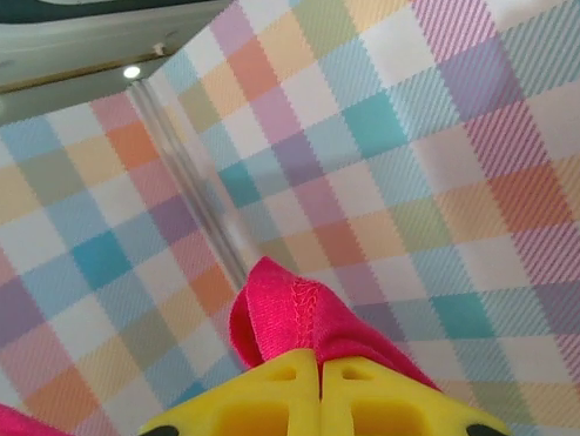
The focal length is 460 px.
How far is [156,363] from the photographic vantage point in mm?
895

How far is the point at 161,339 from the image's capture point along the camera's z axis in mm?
913

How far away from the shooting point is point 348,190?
0.786 meters

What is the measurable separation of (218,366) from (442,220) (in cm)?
56.8

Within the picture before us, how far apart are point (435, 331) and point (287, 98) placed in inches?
18.93

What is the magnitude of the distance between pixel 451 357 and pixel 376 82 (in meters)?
0.494

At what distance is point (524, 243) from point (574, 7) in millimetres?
311

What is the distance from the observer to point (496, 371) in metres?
0.762

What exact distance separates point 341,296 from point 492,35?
547 mm

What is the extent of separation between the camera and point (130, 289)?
89.3cm

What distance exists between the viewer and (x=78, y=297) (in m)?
0.824

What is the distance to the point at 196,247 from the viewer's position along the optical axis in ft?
3.325

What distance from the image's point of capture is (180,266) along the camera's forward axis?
3.202 ft

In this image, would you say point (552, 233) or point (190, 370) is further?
point (190, 370)

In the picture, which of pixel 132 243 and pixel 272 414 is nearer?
pixel 272 414

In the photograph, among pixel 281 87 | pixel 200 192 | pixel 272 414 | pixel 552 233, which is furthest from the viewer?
pixel 200 192

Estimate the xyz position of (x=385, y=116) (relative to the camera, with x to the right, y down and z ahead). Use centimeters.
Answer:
(14.4, -15.2, 68.1)

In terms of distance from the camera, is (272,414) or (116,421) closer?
(272,414)

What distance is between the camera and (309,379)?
0.255 ft

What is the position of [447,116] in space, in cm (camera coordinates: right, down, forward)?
(21.9, -14.0, 62.4)

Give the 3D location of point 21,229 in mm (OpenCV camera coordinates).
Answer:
(-447, 19, 788)

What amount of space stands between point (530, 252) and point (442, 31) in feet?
1.080

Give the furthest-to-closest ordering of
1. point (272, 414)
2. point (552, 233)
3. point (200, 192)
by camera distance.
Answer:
point (200, 192) → point (552, 233) → point (272, 414)
